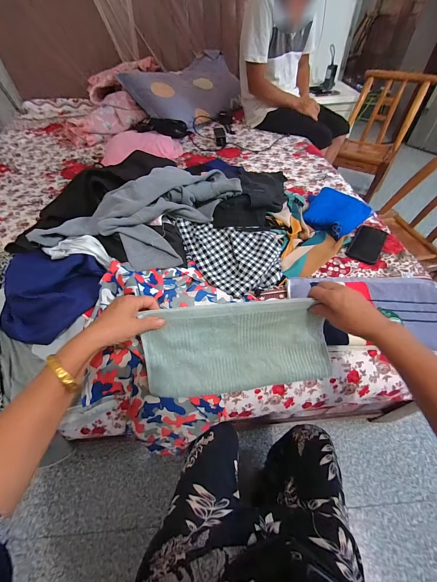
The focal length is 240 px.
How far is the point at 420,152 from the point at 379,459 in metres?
2.281

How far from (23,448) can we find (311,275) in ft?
2.014

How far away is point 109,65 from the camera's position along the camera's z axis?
1407 millimetres

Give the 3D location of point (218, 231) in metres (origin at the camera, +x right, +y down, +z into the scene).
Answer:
(0.000, -0.164, 0.657)

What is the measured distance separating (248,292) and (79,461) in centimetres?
80.5

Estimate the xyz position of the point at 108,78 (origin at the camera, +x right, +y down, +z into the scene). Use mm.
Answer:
(-590, -1143, 1283)

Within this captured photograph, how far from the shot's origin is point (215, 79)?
134.7 centimetres

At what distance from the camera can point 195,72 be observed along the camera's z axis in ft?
4.525

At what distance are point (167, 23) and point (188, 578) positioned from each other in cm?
210.3

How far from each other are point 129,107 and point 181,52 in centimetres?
51.3

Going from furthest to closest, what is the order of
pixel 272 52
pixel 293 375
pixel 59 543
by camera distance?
pixel 272 52
pixel 59 543
pixel 293 375

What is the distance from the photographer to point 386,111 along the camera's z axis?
135.8cm

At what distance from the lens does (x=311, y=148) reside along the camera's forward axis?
3.629 feet

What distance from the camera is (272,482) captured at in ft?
2.016

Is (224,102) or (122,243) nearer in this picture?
(122,243)

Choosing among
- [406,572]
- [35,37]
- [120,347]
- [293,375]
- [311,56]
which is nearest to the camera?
[293,375]

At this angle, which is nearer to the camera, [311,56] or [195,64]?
[195,64]

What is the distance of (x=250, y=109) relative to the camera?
1243 mm

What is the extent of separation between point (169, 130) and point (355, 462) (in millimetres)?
1583

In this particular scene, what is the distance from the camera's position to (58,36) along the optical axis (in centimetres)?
130.4

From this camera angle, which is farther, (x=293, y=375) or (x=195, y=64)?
(x=195, y=64)

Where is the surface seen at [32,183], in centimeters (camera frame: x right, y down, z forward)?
(-77.7, -45.2, 100.1)

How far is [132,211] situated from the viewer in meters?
0.570
